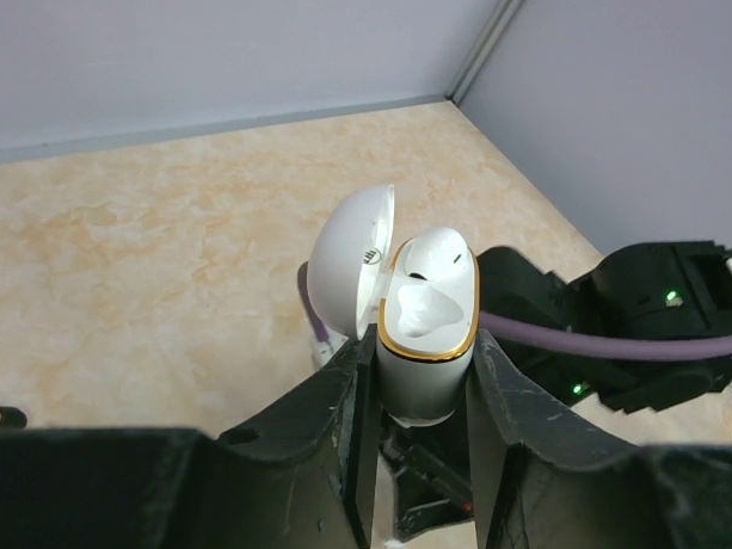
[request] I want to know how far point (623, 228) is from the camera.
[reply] Somewhere near 84.0 cm.
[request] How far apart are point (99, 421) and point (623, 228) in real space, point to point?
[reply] Approximately 79.6 cm.
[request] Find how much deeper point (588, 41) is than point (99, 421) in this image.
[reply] It's 39.5 cm deeper.
